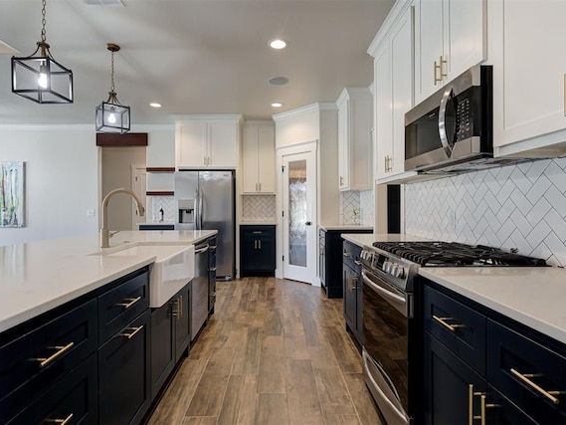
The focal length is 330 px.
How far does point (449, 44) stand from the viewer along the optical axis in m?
1.74

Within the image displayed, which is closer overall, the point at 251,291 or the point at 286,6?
the point at 286,6

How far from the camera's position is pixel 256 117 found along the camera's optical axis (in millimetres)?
5604

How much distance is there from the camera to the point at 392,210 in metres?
3.58

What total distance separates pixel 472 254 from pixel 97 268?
1.70m

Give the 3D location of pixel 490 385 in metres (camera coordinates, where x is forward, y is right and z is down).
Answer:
(0.95, 0.59, 0.49)

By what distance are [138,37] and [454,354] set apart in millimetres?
3329

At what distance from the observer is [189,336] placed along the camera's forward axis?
253 centimetres

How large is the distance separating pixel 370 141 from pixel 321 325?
2450 millimetres

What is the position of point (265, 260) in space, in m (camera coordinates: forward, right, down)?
(5.49, -0.30, 0.79)

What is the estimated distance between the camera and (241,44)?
3.10 meters

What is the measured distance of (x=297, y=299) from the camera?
4.17 metres

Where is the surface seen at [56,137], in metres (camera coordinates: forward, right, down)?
(6.11, -4.23, -1.39)

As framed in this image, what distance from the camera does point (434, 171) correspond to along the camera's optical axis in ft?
6.97

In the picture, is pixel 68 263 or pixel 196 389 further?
pixel 196 389

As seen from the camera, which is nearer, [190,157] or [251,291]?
[251,291]

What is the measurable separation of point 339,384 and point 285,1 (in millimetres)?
2727

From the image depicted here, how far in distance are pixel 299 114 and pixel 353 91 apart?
107cm

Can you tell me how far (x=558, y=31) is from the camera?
1066mm

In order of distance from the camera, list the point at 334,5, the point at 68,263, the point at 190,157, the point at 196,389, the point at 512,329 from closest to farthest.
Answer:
the point at 512,329
the point at 68,263
the point at 196,389
the point at 334,5
the point at 190,157

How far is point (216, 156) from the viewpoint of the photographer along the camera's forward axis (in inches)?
217

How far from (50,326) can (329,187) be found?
4210 millimetres

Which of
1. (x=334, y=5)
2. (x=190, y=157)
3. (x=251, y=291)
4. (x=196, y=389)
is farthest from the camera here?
(x=190, y=157)
